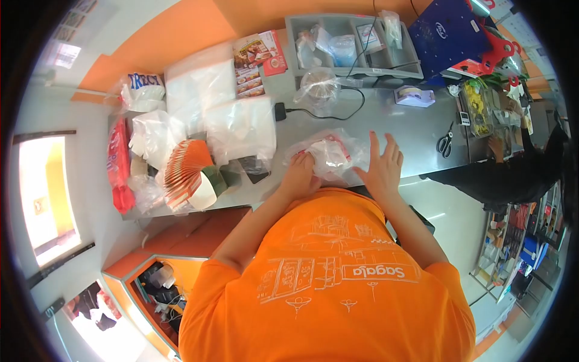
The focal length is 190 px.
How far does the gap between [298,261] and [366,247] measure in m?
0.113

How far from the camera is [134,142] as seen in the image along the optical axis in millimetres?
628

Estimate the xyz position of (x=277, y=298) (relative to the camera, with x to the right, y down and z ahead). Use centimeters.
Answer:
(-2.0, 14.6, 20.3)

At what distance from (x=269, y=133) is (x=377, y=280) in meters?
0.564

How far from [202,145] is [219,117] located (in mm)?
116

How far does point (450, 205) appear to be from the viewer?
78.80 inches

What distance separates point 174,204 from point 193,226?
42.07 inches

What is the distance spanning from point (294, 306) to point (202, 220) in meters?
1.485

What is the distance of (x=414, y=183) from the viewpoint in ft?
4.764

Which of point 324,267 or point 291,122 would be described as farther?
point 291,122

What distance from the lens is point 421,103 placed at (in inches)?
21.06

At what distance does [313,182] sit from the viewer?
54.4cm

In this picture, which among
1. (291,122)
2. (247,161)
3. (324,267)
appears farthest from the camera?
(291,122)

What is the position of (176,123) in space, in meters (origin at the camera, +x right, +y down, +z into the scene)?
(-0.474, -0.247, 0.618)

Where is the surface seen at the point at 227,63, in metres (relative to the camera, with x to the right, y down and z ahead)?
(-0.240, -0.446, 0.547)

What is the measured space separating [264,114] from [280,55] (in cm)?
25.4

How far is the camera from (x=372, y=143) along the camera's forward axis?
0.397 meters

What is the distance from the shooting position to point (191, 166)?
19.29 inches

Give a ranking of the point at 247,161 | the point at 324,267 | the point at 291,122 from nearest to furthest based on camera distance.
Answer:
1. the point at 324,267
2. the point at 247,161
3. the point at 291,122

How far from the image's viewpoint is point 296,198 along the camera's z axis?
0.531 m

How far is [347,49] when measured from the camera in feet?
1.447

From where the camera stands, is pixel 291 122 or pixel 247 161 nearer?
pixel 247 161
